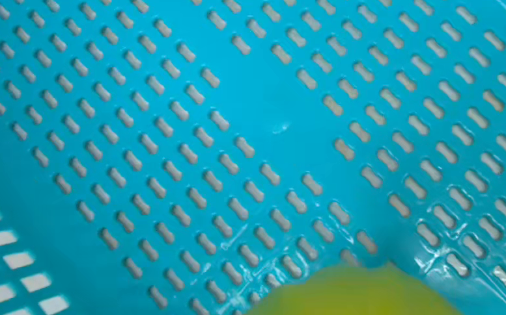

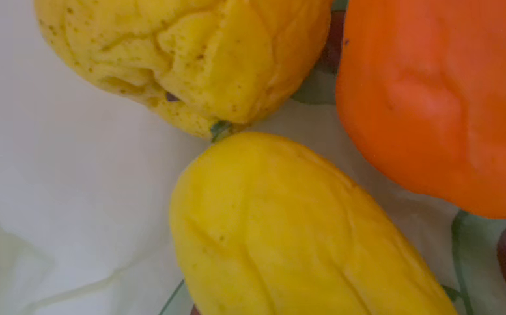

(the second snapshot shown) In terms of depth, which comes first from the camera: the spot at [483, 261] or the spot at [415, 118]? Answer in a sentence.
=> Comparing the spot at [483, 261] with the spot at [415, 118], the nearer to the camera is the spot at [415, 118].
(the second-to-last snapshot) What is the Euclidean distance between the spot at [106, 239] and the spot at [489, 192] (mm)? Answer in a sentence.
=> Going straight from the spot at [106, 239] to the spot at [489, 192] covers 154 mm.
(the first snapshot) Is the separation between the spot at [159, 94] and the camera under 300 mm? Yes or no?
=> yes
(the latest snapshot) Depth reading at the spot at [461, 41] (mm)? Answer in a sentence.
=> In camera coordinates, the spot at [461, 41] has a depth of 79 mm.
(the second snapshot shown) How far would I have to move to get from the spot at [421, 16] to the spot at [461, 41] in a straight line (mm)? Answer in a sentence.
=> The real-world distance between the spot at [421, 16] and the spot at [461, 41] is approximately 10 mm.
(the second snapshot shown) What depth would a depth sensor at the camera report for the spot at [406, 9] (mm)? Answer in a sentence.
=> In camera coordinates, the spot at [406, 9] has a depth of 85 mm.
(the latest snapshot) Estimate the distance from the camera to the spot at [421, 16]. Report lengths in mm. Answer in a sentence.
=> Seen from the camera, the spot at [421, 16] lies at a depth of 83 mm.
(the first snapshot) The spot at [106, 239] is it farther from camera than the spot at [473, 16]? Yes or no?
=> yes
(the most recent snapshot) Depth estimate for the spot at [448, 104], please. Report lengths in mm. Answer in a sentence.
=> From where the picture was taken, the spot at [448, 104] is about 82 mm away.
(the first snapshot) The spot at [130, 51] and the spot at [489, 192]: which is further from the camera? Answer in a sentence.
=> For the spot at [130, 51] versus the spot at [489, 192], the deeper object is the spot at [130, 51].
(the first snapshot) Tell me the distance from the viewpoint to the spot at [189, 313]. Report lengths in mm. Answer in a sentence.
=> Along the camera's viewing axis, the spot at [189, 313] is 180 mm out.
